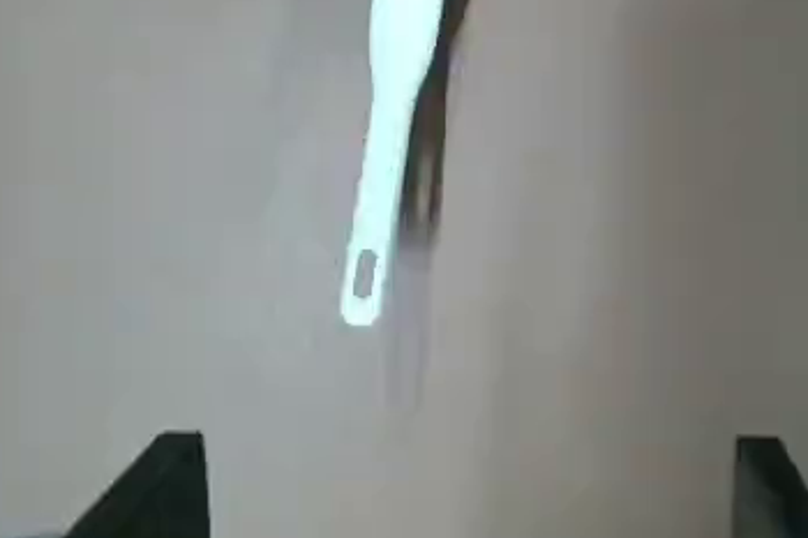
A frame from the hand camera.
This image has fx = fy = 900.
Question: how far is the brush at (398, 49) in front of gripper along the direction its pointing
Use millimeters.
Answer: 335 mm.

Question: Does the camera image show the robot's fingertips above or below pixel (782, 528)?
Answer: In the camera image, the robot's fingertips are above pixel (782, 528).

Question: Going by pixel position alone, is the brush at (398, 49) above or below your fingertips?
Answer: In the shot, the brush at (398, 49) is above the fingertips.

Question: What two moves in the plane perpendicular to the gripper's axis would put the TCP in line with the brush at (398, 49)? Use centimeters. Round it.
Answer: The sideways and vertical offset from the gripper's axis to the brush at (398, 49) is 6 cm to the left and 7 cm up.

